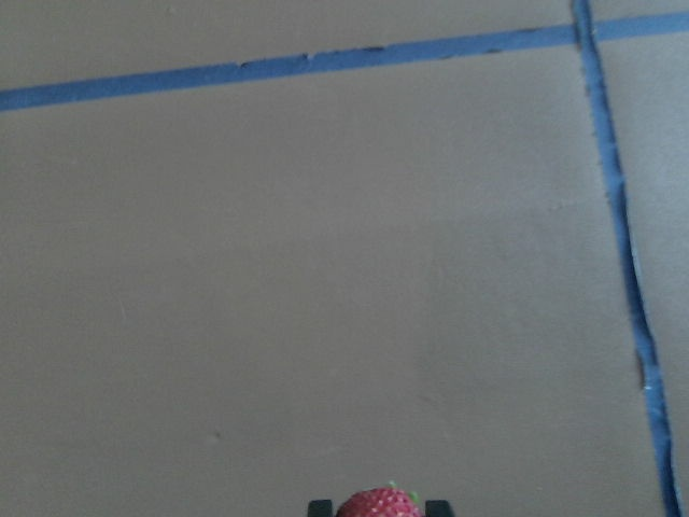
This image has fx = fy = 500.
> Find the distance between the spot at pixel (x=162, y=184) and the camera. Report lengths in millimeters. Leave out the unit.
225
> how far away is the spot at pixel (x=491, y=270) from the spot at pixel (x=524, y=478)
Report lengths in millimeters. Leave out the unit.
92
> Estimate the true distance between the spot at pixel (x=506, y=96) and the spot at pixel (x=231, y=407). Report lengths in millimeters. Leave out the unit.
191
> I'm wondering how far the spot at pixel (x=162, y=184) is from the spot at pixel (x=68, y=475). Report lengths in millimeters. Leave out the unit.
130
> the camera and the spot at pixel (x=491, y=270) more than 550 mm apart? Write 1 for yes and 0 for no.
0
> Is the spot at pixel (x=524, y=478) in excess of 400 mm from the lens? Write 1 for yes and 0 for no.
0
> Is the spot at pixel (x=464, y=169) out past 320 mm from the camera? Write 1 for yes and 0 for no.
0
